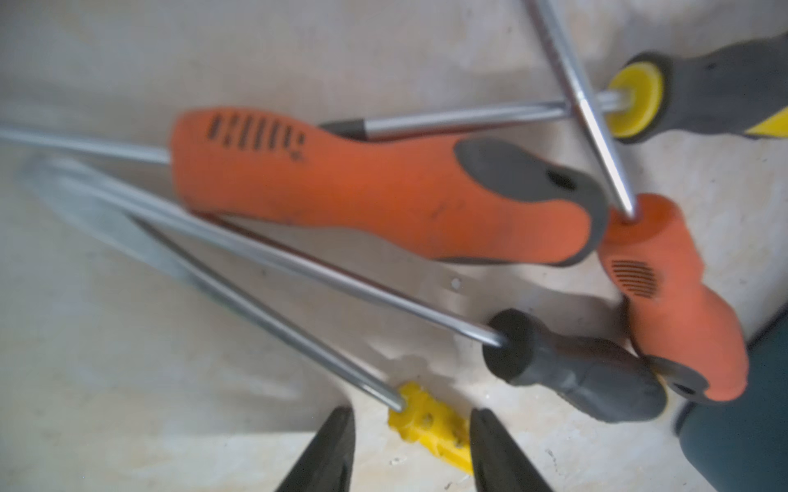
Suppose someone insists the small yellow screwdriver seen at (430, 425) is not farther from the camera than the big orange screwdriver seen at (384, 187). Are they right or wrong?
Wrong
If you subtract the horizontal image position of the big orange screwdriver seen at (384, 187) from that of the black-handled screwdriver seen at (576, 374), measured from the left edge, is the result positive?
Yes
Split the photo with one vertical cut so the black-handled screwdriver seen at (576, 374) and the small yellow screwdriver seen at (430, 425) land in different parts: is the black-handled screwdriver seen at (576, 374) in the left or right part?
Right
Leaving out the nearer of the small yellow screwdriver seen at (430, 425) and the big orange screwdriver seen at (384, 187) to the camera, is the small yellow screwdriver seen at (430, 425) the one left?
Yes
